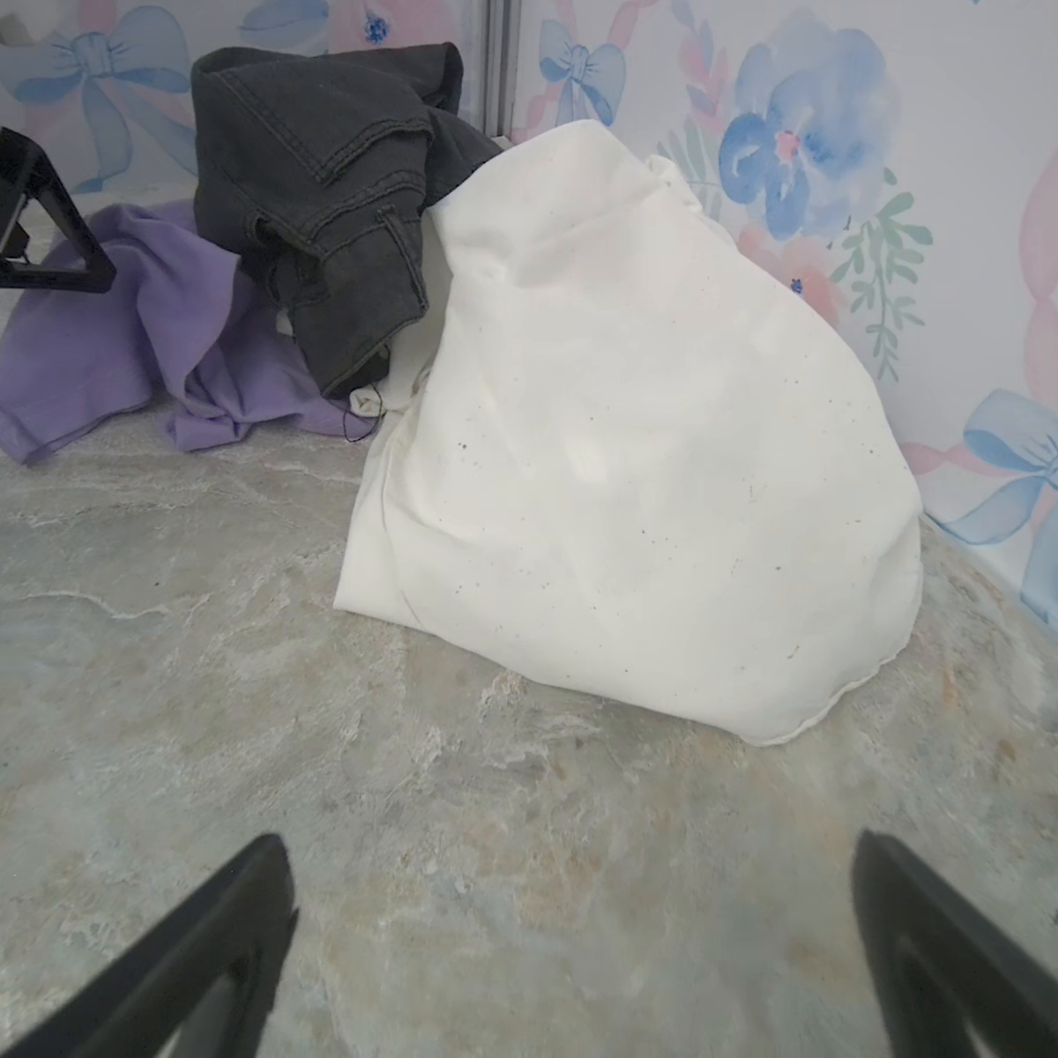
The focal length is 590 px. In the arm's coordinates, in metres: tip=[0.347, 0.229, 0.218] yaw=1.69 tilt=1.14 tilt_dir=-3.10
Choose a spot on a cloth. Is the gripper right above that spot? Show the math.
Cloth: at (110, 337)
Where the gripper would land: (483, 965)
Offset right in the image ~ -0.252 m
Offset up in the image ~ 0.286 m
Image right, in the arm's axes = (cos(yaw), sin(yaw)) = (cos(1.69), sin(1.69)) = (-0.119, 0.993)
Image up, in the arm's axes = (-sin(yaw), cos(yaw)) = (-0.993, -0.119)
Move = offset right * image right + offset up * image up = -0.252 * (-0.119, 0.993) + 0.286 * (-0.993, -0.119) = (-0.254, -0.284) m
Target = tip + move = (0.347, 0.229) + (-0.254, -0.284) = (0.093, -0.055) m
Length of the move = sqrt((-0.254)**2 + (-0.284)**2) = 0.381 m
Lined up (within 0.02 m)? 0.381 >= 0.02, so no
